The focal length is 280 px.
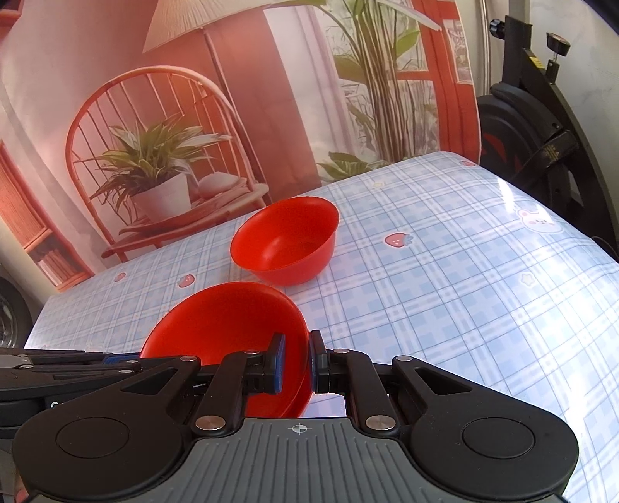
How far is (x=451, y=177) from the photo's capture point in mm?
359

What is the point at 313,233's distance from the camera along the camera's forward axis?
33.0 cm

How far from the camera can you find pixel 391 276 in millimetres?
272

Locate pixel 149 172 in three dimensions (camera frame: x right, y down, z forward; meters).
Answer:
(-0.304, -0.206, 0.525)

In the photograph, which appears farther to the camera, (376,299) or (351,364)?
(376,299)

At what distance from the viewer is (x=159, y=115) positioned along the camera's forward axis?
453 mm

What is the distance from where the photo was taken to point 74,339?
366 mm

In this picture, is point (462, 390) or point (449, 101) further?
point (449, 101)

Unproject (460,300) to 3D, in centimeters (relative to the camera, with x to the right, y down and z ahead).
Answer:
(14.5, 2.6, 22.6)

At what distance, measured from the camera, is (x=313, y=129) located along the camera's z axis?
528mm

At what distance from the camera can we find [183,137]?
19.45 inches

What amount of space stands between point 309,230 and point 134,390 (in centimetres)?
28.4

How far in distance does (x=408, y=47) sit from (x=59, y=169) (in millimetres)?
783

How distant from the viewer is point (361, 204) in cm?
37.5

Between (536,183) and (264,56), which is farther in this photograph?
(536,183)

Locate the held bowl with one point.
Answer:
[224,320]

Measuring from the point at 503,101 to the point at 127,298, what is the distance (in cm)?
88.2

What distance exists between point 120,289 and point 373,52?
0.62 metres
